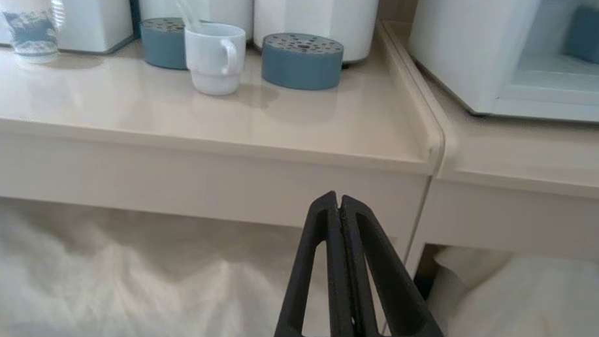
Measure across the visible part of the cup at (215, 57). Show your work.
Actual size: about 9.6 cm
Endpoints: (215, 23), (215, 95)
Size in pixels = 95 - 23 = 72 px
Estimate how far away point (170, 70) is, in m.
0.62
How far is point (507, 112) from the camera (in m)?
0.55
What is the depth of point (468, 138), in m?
0.51
